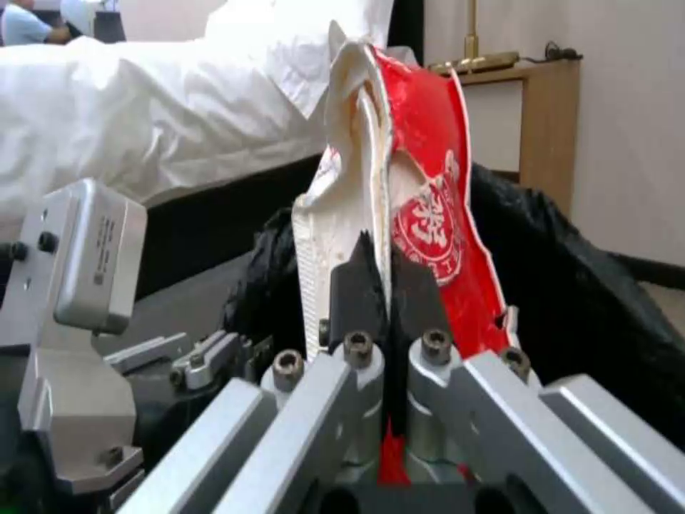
**Question:** closer to camera: pixel (x=454, y=46) or the packet at (x=422, y=178)? Use a full sentence.
**Answer:** Of the two, pixel (x=454, y=46) and the packet at (x=422, y=178), the one nearest the camera is the packet at (x=422, y=178).

**Question:** closer to camera: pixel (x=442, y=22) or pixel (x=56, y=343)? Use a full sentence.
**Answer:** Of the two, pixel (x=442, y=22) and pixel (x=56, y=343), the one nearest the camera is pixel (x=56, y=343).

**Question:** closer to camera: pixel (x=389, y=28) or pixel (x=429, y=183)? Use a full sentence.
**Answer:** Of the two, pixel (x=389, y=28) and pixel (x=429, y=183), the one nearest the camera is pixel (x=429, y=183).

**Question:** closer to camera: pixel (x=300, y=160) or pixel (x=105, y=98)? Use a full sentence.
**Answer:** Of the two, pixel (x=300, y=160) and pixel (x=105, y=98), the one nearest the camera is pixel (x=105, y=98).

**Question:** Between pixel (x=389, y=28) and pixel (x=105, y=98), how far is it (centimeters)? Use a full sentence.
**Answer:** A string stretched from pixel (x=105, y=98) to pixel (x=389, y=28) would measure 95.5 centimeters.

**Question:** distance pixel (x=300, y=160) and the packet at (x=422, y=178)
Report lengths in centimeters. Use a full sentence.
**Answer:** The vector from pixel (x=300, y=160) to the packet at (x=422, y=178) has a length of 75.7 centimeters.

